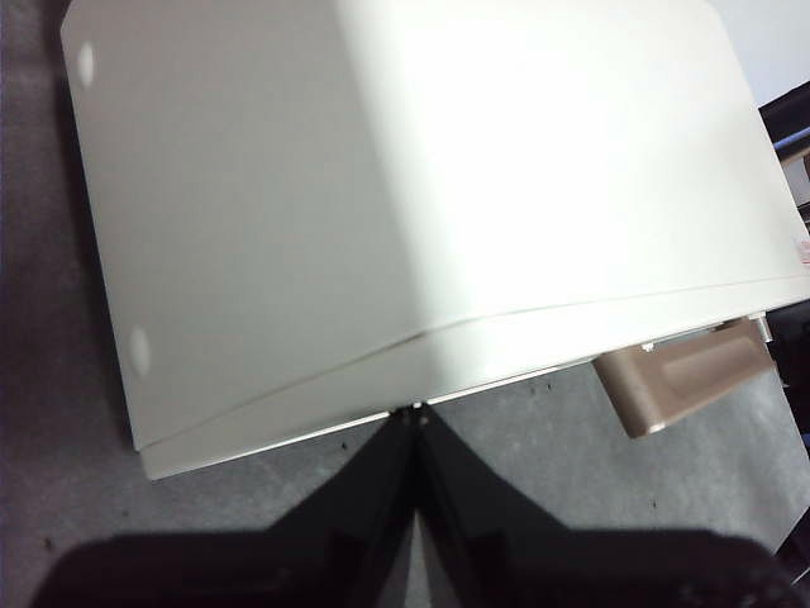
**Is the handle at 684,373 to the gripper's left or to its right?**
right

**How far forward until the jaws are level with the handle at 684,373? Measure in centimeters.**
7.2

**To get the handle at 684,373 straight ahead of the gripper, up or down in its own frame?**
down

